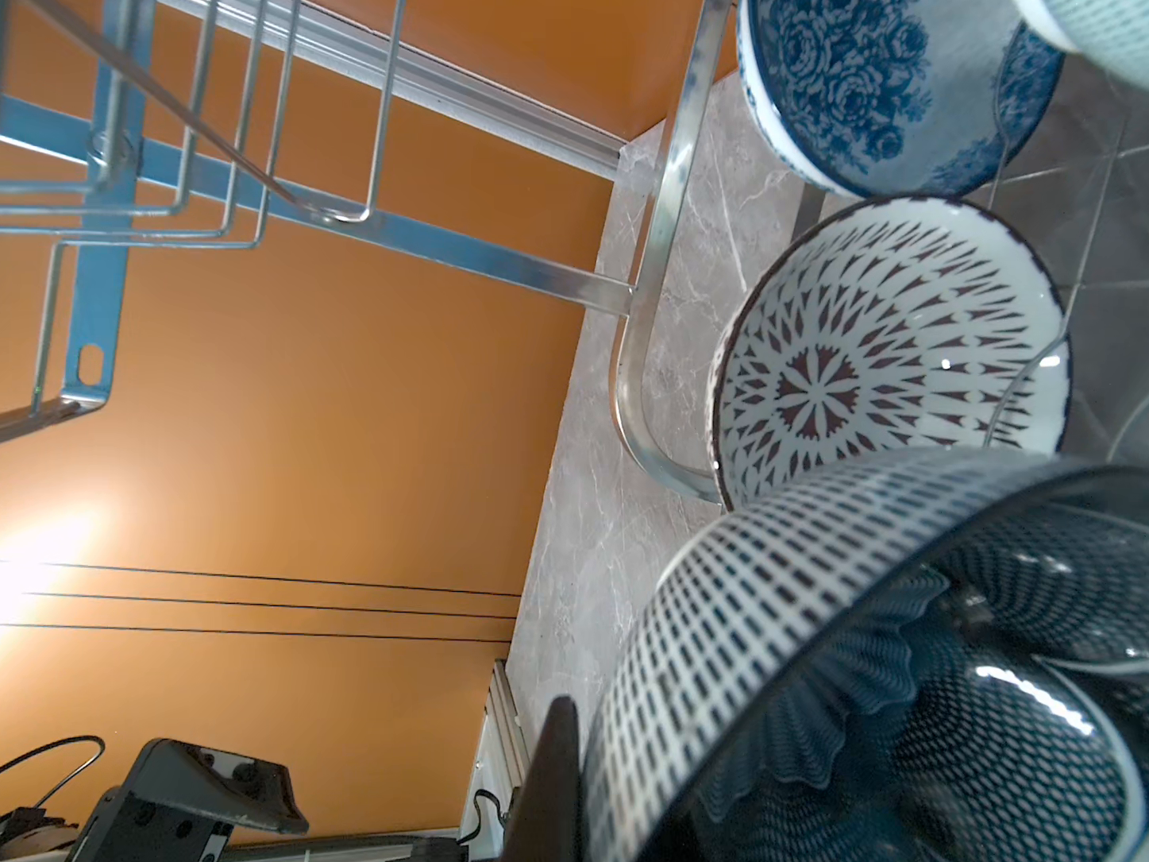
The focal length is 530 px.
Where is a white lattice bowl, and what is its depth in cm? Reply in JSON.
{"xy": [884, 334], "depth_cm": 18.8}
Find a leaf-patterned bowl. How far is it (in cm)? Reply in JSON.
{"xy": [900, 76], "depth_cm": 19.9}
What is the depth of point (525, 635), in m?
0.729
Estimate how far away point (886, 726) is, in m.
0.120
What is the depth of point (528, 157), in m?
0.722
